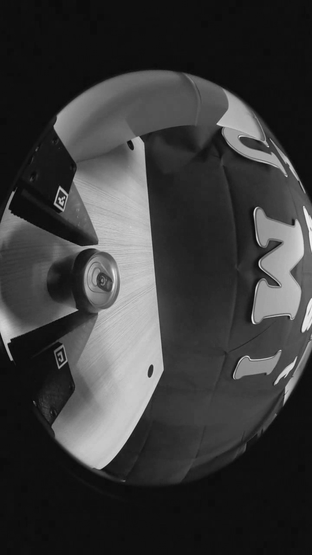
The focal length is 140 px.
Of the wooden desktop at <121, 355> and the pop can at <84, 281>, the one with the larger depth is the wooden desktop.
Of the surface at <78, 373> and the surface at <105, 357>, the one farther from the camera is the surface at <105, 357>.
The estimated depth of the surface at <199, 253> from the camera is 41.5cm.
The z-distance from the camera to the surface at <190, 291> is 45.8cm.
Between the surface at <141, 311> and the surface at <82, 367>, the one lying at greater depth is the surface at <141, 311>.
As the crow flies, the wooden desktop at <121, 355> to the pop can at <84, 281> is 29.2cm.
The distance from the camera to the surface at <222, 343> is 41.9cm.
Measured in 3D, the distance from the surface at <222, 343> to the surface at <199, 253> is 34.9cm.
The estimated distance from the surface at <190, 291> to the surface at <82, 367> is 42.0cm.
